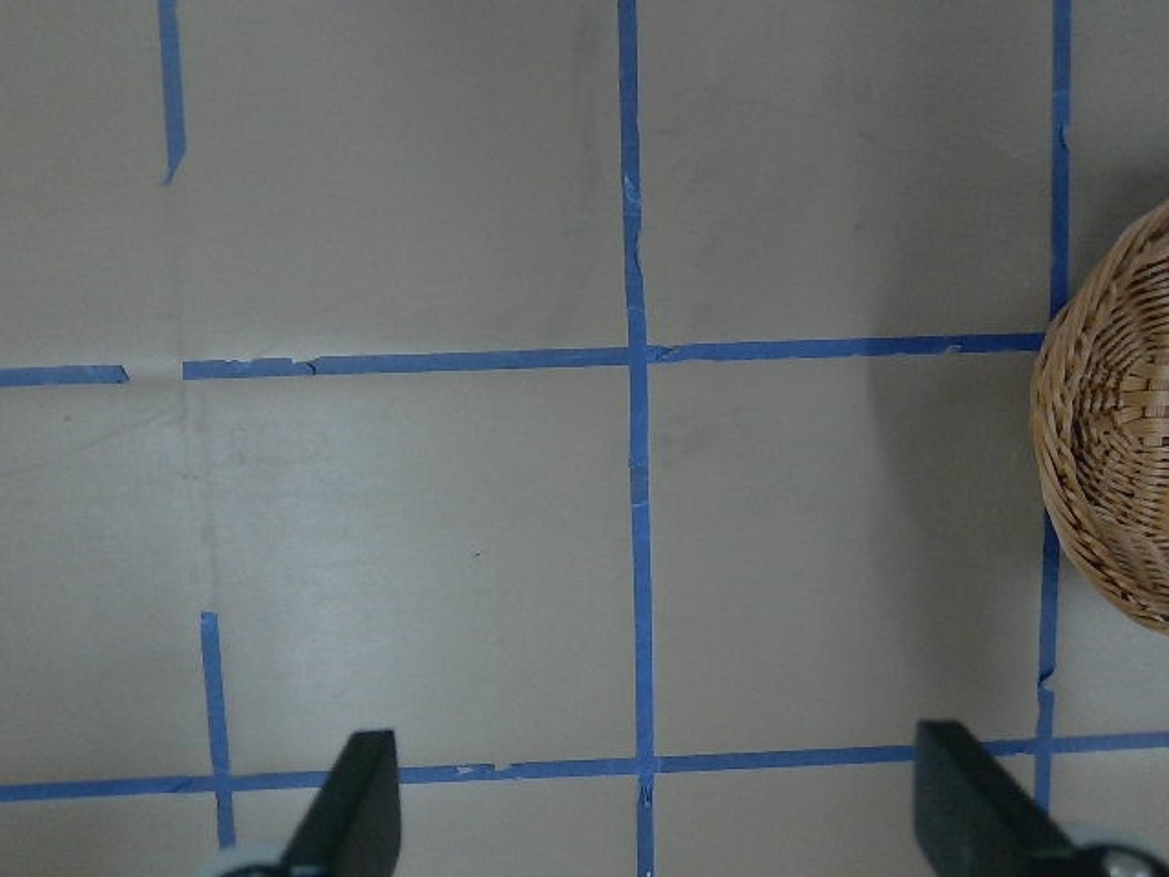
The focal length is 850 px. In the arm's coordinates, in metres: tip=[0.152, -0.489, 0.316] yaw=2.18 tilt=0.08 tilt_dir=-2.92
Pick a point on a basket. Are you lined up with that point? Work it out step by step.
Basket: pixel (1102, 369)
Spot straight below the gripper: (596, 518)
Gap right in the image ≈ 0.275 m
Gap up in the image ≈ 0.076 m
Image right, in the arm's axes = (cos(yaw), sin(yaw)) = (cos(2.18), sin(2.18)) = (-0.572, 0.820)
Image up, in the arm's axes = (-sin(yaw), cos(yaw)) = (-0.820, -0.572)
Move = gap right · image right + gap up · image up = 0.275 · (-0.572, 0.820) + 0.076 · (-0.820, -0.572) = (-0.220, 0.182) m
Target = tip + move = (0.152, -0.489) + (-0.220, 0.182) = (-0.068, -0.307) m
Distance to move = √((-0.220)² + 0.182²) = 0.286 m
Lined up (within 0.02 m)? 0.286 ≥ 0.02, so no
